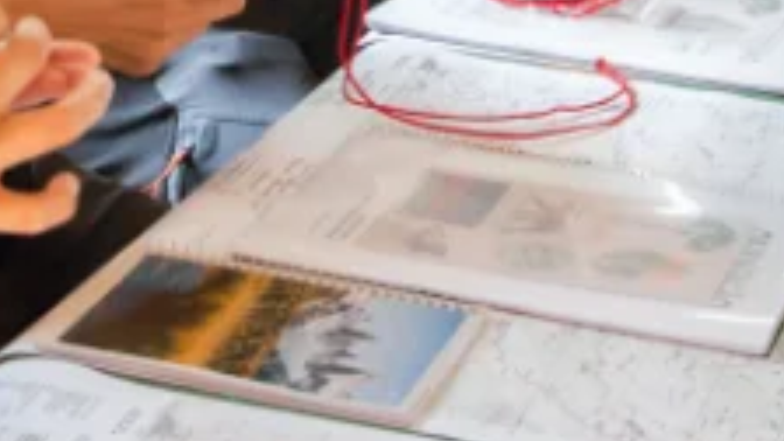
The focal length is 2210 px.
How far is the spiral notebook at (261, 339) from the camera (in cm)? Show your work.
Endpoints: (82, 309), (451, 372)
True size ≈ 20.1 cm
Size in the image = √((451 − 82)² + (372 − 309)²) = 374 px
Distance from the camera = focal length × true size / size in the image = 2210 × 20.1 / 374 = 118.8 cm
